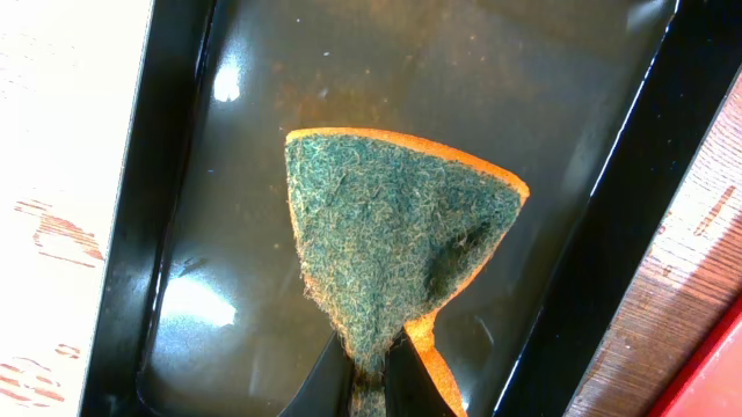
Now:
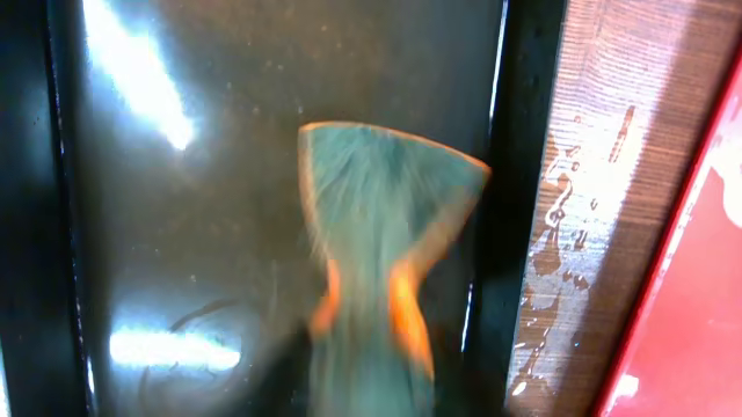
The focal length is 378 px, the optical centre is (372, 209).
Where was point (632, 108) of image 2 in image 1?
[732, 188]
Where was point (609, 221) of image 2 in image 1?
[676, 291]
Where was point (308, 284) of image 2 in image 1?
hidden
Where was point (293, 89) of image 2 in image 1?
[426, 89]
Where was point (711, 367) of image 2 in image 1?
out of view
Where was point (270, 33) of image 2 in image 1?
[421, 28]
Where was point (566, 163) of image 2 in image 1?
hidden
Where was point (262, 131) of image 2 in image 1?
[384, 121]
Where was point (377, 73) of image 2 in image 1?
[509, 94]
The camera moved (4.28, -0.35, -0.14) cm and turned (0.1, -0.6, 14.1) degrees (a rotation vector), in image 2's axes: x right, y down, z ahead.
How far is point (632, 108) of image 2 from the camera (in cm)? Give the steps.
Match in image 1: (732, 188)
Lens distortion: small
Corrected for the turn = (732, 188) rotated by (-0.1, 0.6, -14.1) degrees = (723, 100)
Shift in x = 723 − 632 = 91 px
Pixels from centre = 723 − 372 = 351 px
Depth = (focal length × move right − pixels from centre × move ahead) ÷ shift = (378 × 4.28 − 351 × (-0.14)) ÷ 91 = (1617.84 − (-49.14)) ÷ 91 = 1666.98 ÷ 91 = 18.3 cm
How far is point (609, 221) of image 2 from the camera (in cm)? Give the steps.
Match in image 1: (676, 291)
Lens distortion: small
Corrected for the turn = (676, 291) rotated by (-0.1, 0.6, -14.1) degrees = (694, 215)
Shift in x = 694 − 609 = 85 px
Pixels from centre = 694 − 372 = 322 px
Depth = (focal length × move right − pixels from centre × move ahead) ÷ shift = (378 × 4.28 − 322 × (-0.14)) ÷ 85 = (1617.84 − (-45.08)) ÷ 85 = 1662.92 ÷ 85 = 19.6 cm
